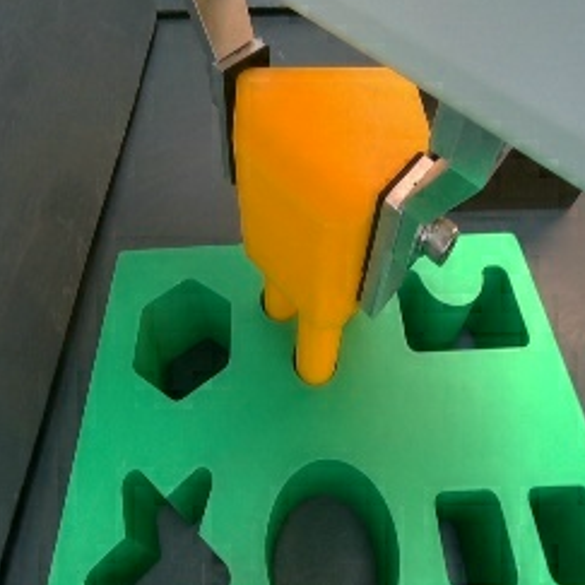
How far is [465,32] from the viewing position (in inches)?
2.50

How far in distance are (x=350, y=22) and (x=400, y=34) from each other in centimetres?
1.1

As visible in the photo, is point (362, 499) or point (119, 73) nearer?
point (362, 499)

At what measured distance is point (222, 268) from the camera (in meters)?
0.206

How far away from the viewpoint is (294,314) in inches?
7.53

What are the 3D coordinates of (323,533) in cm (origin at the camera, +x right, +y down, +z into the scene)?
(1.6, 9.2, 19.1)

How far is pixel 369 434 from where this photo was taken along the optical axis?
0.545 feet

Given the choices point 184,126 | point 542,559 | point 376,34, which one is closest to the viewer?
point 376,34

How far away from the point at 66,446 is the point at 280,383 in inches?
5.27

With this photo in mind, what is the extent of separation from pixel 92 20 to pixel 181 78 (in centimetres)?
8.3

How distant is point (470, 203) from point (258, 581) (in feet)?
0.803

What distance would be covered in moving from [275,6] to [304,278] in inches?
14.83

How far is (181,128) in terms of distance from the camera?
33.6 cm

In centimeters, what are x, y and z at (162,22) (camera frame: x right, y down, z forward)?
(-14.7, -22.8, 41.9)

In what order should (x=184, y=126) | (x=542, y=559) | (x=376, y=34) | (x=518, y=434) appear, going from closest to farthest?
(x=376, y=34)
(x=542, y=559)
(x=518, y=434)
(x=184, y=126)

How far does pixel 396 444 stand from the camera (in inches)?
6.46

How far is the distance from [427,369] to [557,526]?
0.078 metres

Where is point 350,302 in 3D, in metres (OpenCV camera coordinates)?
(0.021, 0.003, 0.137)

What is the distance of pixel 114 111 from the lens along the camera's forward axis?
1.070ft

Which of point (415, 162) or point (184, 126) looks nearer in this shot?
point (415, 162)

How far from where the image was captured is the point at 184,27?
41.3 centimetres

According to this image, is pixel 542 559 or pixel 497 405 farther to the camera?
pixel 497 405

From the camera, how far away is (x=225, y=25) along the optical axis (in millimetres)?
133
